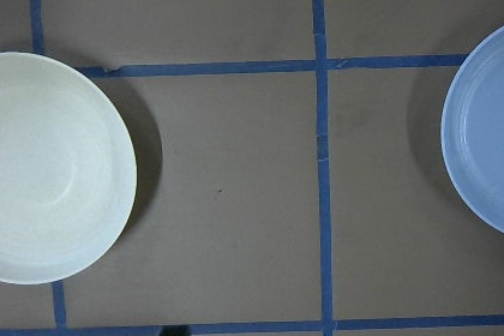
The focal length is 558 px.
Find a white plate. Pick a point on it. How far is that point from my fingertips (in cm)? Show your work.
Where the fingertips would meet: at (357, 335), depth ≈ 16.0 cm
White plate: at (28, 166), depth ≈ 49.7 cm
Forward = object depth − fingertip depth = 49.7 − 16.0 = 33.7 cm
Right of the fingertips ≈ -26.9 cm
Down from the fingertips ≈ -2.9 cm
Straight-line distance = √(forward² + right² + down²) = √(33.7² + (-26.9)² + (-2.9)²) = 43.2 cm
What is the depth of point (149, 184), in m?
0.504
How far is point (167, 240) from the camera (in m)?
0.510
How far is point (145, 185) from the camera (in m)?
0.504
